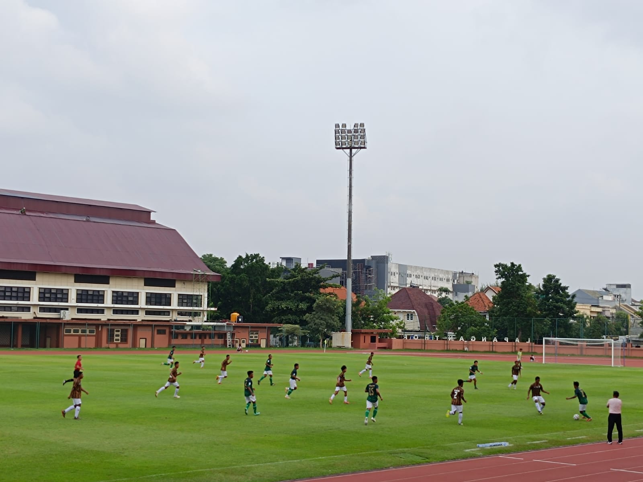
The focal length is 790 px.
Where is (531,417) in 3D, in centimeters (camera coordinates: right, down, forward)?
(885, 745, 3331)

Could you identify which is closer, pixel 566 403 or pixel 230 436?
pixel 230 436

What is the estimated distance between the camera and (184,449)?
2342 cm

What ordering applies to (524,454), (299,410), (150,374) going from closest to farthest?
(524,454)
(299,410)
(150,374)

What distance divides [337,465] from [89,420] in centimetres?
1106

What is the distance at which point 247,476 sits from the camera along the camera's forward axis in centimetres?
2014

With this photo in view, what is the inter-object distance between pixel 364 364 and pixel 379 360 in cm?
808

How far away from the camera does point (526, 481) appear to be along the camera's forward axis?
787 inches

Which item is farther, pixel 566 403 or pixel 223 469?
pixel 566 403

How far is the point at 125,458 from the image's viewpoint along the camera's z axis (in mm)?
21719

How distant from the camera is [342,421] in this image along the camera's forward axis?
30.2m

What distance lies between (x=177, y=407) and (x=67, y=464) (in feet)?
40.1

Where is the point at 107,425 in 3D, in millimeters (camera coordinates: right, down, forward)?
(-7428, 6408, 27484)

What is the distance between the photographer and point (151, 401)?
34.6 metres

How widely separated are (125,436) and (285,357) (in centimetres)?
5233

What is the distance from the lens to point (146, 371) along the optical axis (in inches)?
2050

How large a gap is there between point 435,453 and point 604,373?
145 ft

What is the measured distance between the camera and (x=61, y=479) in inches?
752

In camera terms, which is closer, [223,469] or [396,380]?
[223,469]

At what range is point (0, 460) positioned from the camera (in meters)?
20.8

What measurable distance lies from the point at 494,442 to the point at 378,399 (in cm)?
708

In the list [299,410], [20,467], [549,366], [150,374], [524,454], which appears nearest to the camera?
[20,467]

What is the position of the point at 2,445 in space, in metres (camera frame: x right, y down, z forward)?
(-9.27, 5.95, 22.97)
